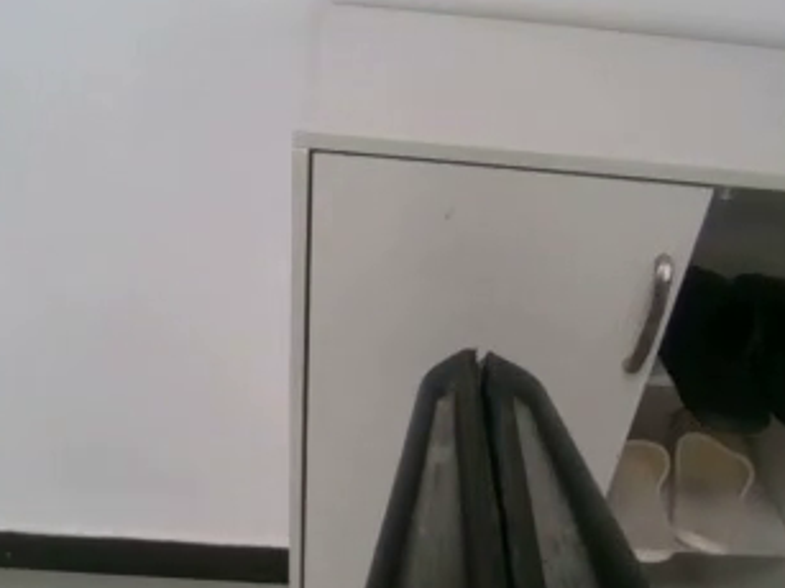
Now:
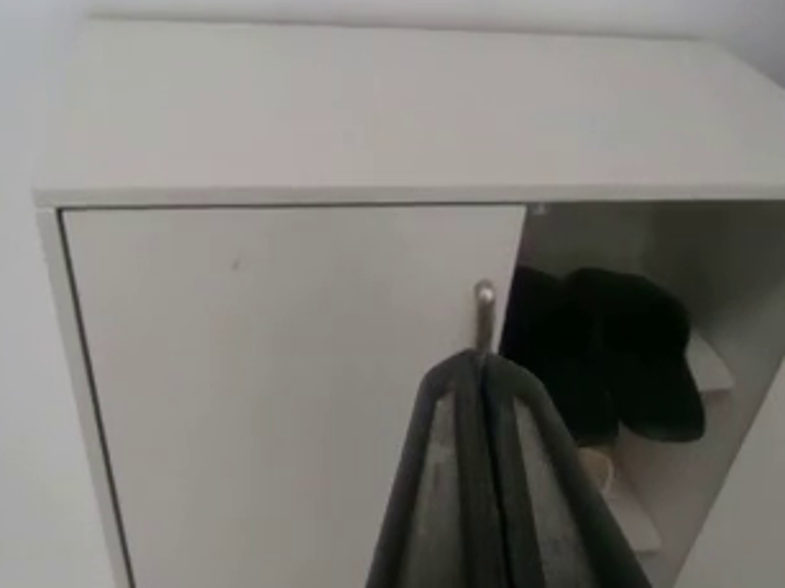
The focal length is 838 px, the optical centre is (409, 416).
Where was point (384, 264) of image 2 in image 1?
[577, 231]
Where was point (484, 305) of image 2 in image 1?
[661, 281]
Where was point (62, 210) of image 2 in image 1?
[314, 152]
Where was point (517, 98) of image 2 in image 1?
[711, 97]
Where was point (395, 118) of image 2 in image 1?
[598, 105]
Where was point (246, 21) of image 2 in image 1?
[464, 15]
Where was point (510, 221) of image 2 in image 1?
[696, 202]
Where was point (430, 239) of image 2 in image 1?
[622, 212]
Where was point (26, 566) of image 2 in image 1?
[192, 495]
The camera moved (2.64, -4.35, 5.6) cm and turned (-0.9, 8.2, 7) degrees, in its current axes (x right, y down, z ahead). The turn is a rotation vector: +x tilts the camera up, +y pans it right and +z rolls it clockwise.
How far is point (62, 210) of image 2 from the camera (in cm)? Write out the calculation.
Same point in image 1: (314, 152)
Lens distortion: small
With the camera's turn undone = (314, 152) rotated by (0.9, -8.2, -7) degrees = (155, 151)
Shift in x = 155 − 62 = 93 px
Pixels from centre = 155 − 409 = -254 px
Depth = (focal length × move right − pixels from centre × move ahead) ÷ shift = (838 × 2.64 − (-254) × 5.6) ÷ 93 = (2212.32 − (-1422.4)) ÷ 93 = 3634.72 ÷ 93 = 39.1 cm
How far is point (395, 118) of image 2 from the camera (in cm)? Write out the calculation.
Same point in image 1: (598, 105)
Lens distortion: small
With the camera's turn undone = (598, 105) rotated by (0.9, -8.2, -7) degrees = (437, 83)
Shift in x = 437 − 395 = 42 px
Pixels from centre = 437 − 409 = 28 px
Depth = (focal length × move right − pixels from centre × move ahead) ÷ shift = (838 × 2.64 − 28 × 5.6) ÷ 42 = (2212.32 − 156.8) ÷ 42 = 2055.52 ÷ 42 = 48.9 cm
